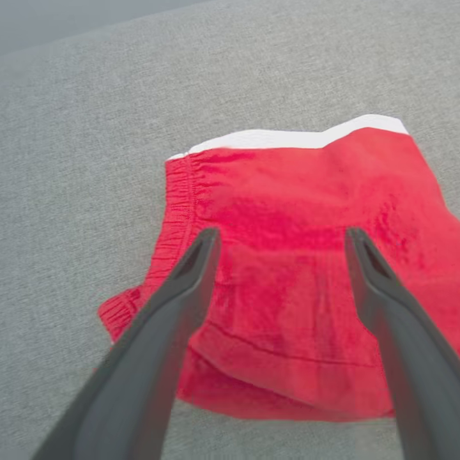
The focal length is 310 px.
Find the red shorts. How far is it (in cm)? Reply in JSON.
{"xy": [312, 192], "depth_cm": 18.9}
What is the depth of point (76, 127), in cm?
24.6
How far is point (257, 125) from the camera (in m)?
0.249
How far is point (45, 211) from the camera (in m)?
0.221
